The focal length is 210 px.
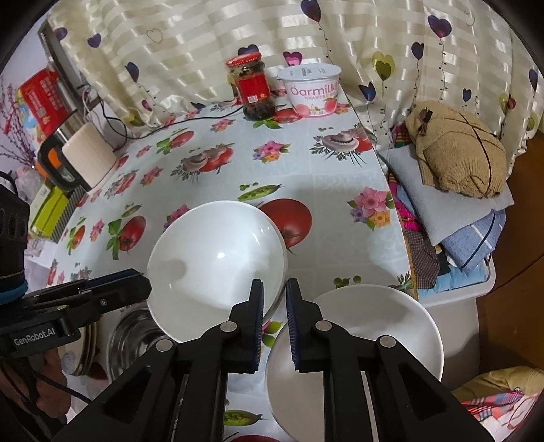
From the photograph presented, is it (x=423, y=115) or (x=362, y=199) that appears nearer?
(x=362, y=199)

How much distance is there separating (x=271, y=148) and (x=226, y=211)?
0.608 feet

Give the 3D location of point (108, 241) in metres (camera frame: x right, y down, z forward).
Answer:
(-0.290, 0.019, 0.292)

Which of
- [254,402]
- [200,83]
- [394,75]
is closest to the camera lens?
[254,402]

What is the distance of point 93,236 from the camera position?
319 mm

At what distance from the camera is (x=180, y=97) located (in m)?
0.437

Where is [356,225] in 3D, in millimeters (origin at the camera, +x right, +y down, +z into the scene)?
(88, -6, 203)

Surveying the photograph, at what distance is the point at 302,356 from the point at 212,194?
0.823ft

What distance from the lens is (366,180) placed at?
0.229 metres

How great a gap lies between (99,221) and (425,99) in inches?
32.85

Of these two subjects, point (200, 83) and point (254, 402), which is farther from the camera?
point (200, 83)

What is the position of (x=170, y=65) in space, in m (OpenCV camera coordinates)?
(-0.237, -0.390, 0.331)

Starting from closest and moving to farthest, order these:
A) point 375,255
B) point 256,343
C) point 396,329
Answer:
point 256,343, point 396,329, point 375,255

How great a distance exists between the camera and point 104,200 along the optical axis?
1.239 feet

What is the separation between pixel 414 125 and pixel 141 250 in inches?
23.78

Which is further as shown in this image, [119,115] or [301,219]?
[119,115]

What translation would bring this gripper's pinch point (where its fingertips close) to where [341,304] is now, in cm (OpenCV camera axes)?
(4.2, 0.9, -1.0)

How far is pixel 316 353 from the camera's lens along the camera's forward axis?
6.6cm

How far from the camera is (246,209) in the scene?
156 millimetres

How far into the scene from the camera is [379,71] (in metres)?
0.339

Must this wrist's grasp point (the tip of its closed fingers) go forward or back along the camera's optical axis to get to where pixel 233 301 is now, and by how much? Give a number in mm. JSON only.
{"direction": "forward", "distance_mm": 37}

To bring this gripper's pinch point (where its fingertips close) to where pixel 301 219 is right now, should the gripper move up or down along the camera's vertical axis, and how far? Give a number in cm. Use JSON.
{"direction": "up", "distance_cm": 4.9}

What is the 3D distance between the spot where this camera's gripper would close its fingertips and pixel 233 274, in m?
0.056

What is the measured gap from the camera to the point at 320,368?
6.5 centimetres

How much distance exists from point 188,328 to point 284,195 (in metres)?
0.178

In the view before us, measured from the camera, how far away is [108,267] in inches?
10.25

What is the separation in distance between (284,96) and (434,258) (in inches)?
21.03
